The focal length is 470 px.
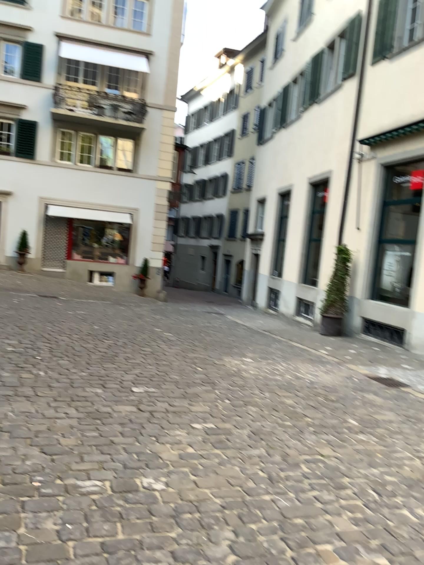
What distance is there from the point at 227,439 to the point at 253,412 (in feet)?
2.54

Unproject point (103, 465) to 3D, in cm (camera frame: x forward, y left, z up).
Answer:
(276, 63, -111)

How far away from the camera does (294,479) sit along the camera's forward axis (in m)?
2.92

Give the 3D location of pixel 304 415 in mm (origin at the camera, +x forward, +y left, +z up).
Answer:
(4293, -852, -1264)

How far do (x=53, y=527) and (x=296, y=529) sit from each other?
1.17 meters

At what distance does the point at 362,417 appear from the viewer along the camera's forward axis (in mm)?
4438

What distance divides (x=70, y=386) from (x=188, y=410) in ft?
3.63

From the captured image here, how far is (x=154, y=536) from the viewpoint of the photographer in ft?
7.09

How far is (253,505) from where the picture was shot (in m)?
2.54

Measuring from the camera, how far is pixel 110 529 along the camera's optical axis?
2.16 meters

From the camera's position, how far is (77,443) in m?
3.02

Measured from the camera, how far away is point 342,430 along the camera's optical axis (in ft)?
13.1

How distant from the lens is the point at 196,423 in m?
3.69

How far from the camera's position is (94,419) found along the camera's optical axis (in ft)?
11.5

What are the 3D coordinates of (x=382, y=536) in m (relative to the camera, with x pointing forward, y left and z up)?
(2.40, -0.87, -1.33)
